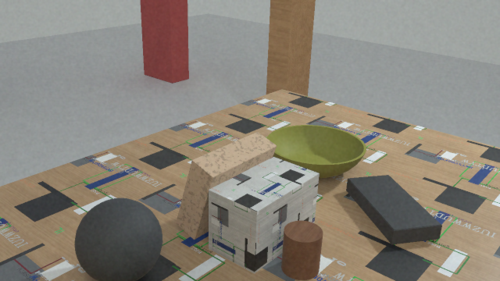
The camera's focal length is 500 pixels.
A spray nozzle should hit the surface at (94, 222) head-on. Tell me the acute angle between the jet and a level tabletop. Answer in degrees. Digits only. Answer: 54
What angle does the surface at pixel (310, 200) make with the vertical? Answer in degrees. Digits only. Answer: 0
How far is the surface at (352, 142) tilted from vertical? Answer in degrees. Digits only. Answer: 25
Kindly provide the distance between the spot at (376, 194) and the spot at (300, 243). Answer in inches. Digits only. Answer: 5.9
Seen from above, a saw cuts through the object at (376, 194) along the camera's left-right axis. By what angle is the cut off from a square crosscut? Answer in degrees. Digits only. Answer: 14
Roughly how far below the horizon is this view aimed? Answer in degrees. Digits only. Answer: 23
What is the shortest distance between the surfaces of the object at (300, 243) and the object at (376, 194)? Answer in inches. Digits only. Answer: 3.1
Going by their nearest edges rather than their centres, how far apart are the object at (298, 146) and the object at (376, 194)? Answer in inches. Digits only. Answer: 0.4
